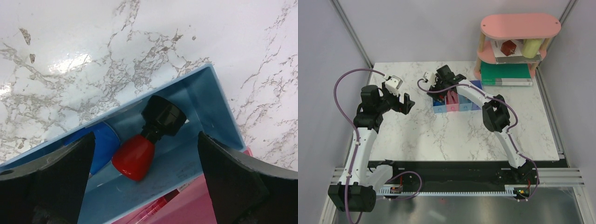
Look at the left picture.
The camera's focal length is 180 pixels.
[request] How far must the end effector move forward until its tips are level with the red-black stub seen at 144,142?
[reply] About 5 millimeters.
[request] Please report the distance between the fingertips and the thin red pen seen at 160,205.
[reply] About 105 millimeters.
[request] teleop check: sideways distance from claw to the blue eraser seen at 103,145?
[reply] Left: 41 millimeters.
[request] How much reach is still needed along the approach axis to get level with the blue eraser seen at 103,145?
[reply] About 9 millimeters.
